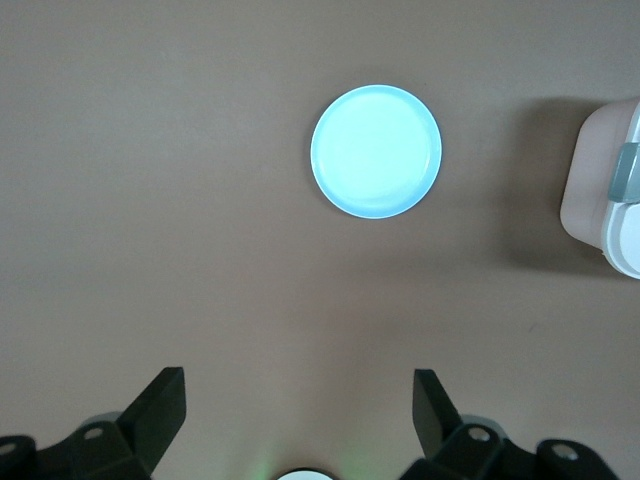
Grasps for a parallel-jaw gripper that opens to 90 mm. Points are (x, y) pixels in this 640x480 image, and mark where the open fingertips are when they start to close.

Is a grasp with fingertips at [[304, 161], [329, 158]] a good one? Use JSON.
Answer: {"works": true}

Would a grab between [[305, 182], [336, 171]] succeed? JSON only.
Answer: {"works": true}

